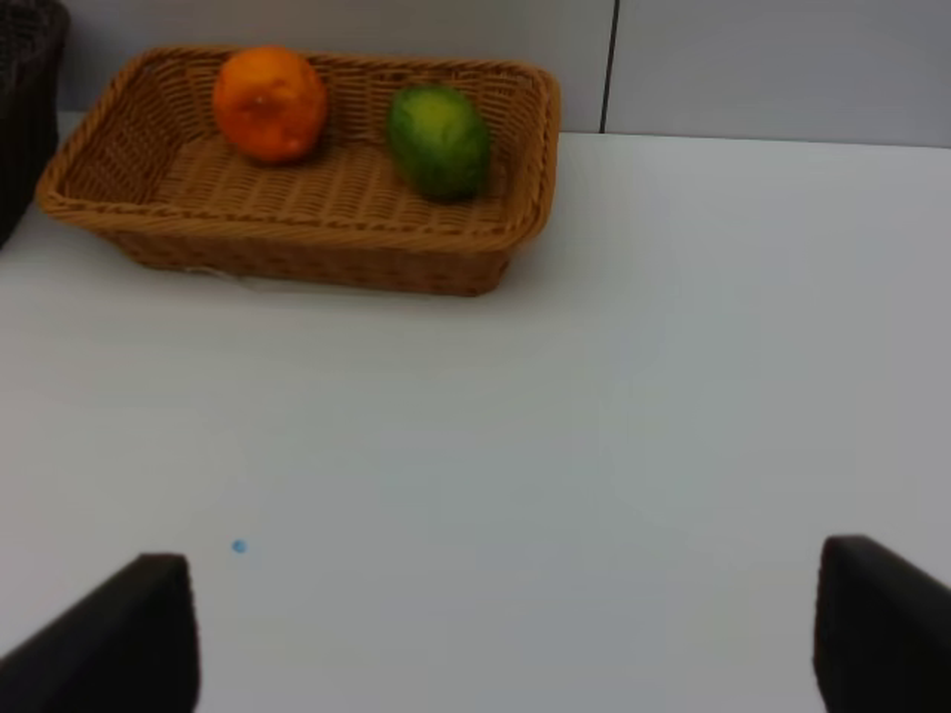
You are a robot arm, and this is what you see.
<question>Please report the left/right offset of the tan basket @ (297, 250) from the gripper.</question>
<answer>0.10 meters left, more or less.</answer>
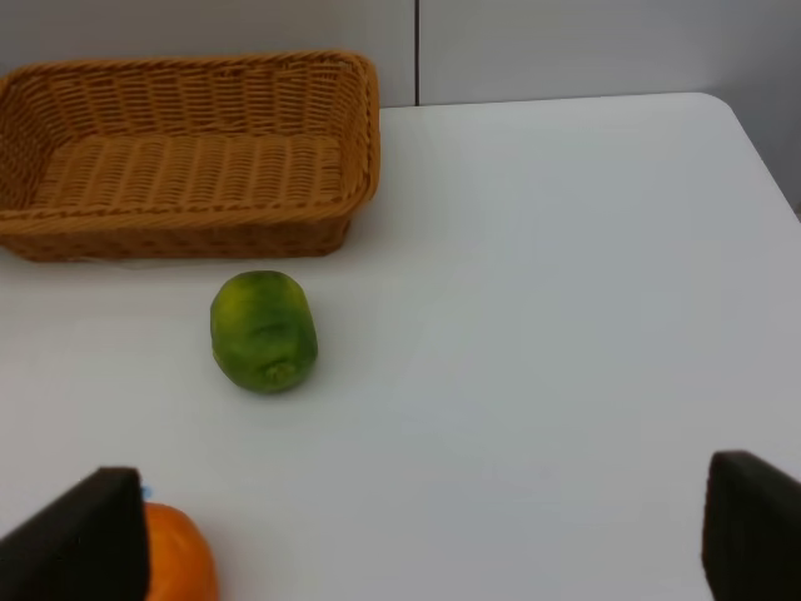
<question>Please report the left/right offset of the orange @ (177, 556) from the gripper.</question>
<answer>0.10 meters left, more or less.</answer>
